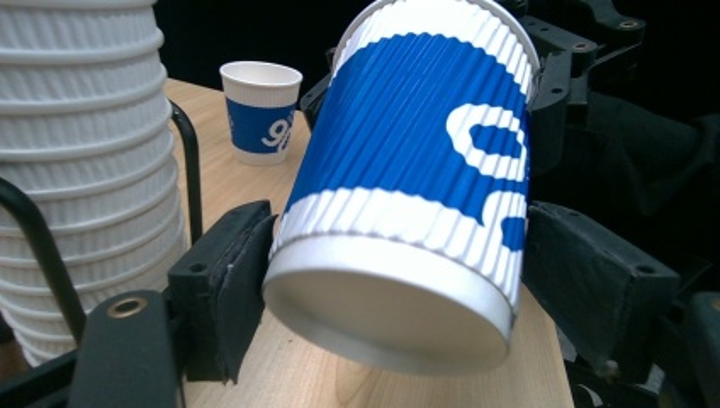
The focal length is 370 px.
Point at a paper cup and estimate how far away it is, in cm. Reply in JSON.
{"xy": [391, 284], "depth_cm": 5.9}
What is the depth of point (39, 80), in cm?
10.5
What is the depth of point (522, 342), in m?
0.250
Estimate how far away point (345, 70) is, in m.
0.086
